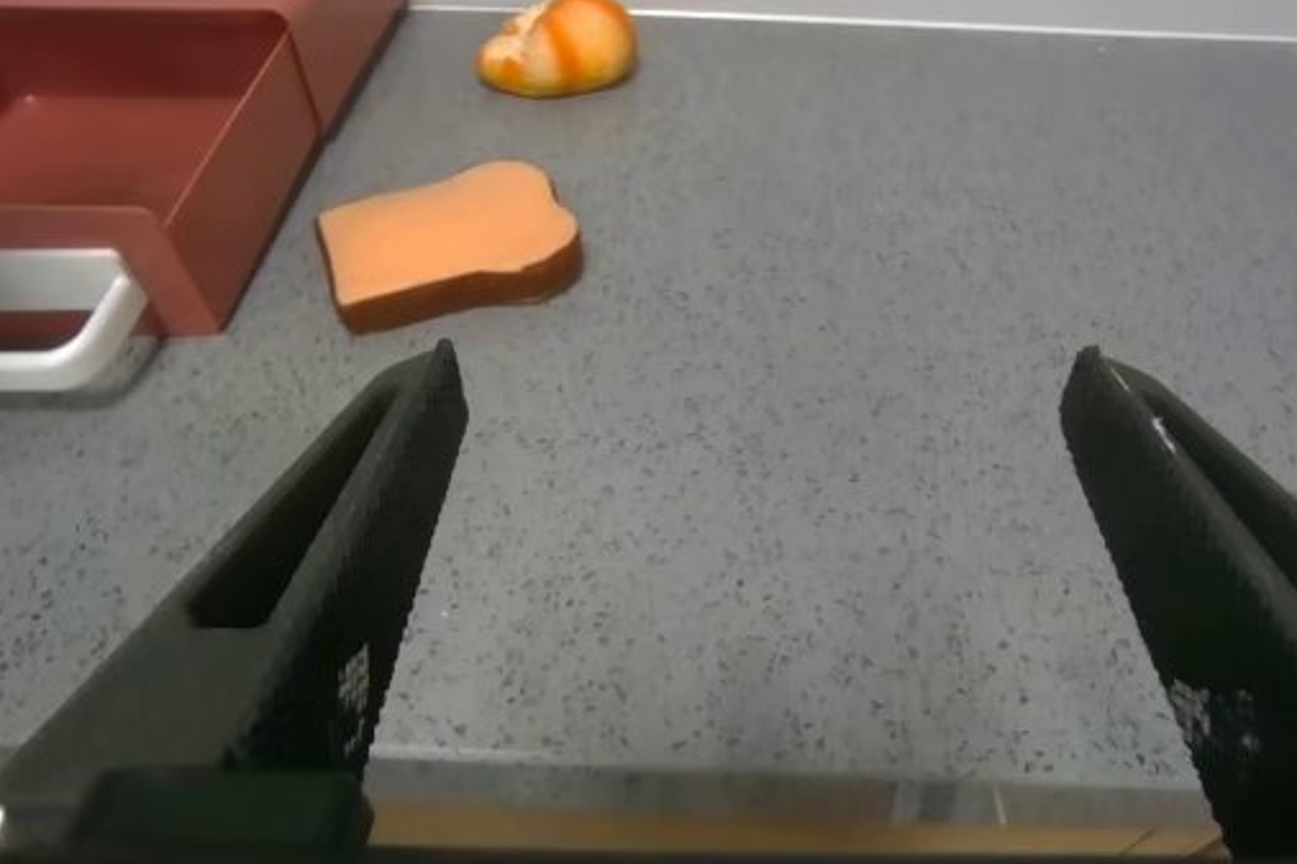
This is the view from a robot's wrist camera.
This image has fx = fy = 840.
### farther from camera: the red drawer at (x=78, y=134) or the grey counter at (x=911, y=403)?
the red drawer

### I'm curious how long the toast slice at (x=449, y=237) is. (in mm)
112mm

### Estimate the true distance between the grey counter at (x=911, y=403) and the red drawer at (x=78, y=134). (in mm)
492mm

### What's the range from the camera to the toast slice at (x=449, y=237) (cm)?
38.8cm

